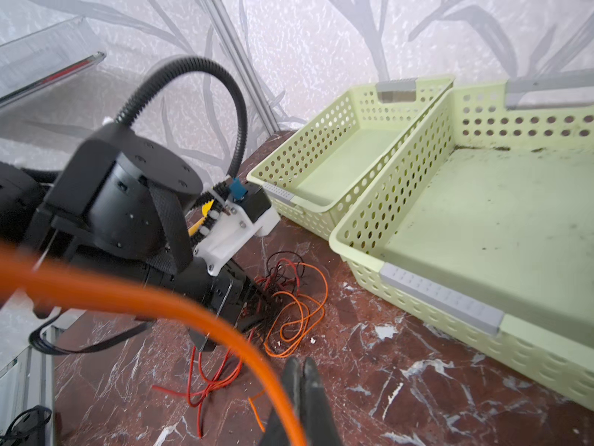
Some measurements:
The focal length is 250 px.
**Which is more close to camera, point (583, 267) or point (581, 99)?**
Point (583, 267), by the look of it.

**From where the camera stands, is point (545, 224) or point (433, 126) closer?**
Point (545, 224) is in front.

**Along the viewing direction, how far away is point (0, 39) in cm?**
About 42.9cm.

**I'd like to know which is nearer the camera: point (361, 301) or point (532, 299).**
Point (532, 299), it seems.

**Q: distance between point (433, 126) and point (532, 299) in cm?**
Roughly 21.8cm.

**Estimate the real-world distance between point (361, 301) and point (581, 99). Report lengths in cm.**
Around 31.2cm.

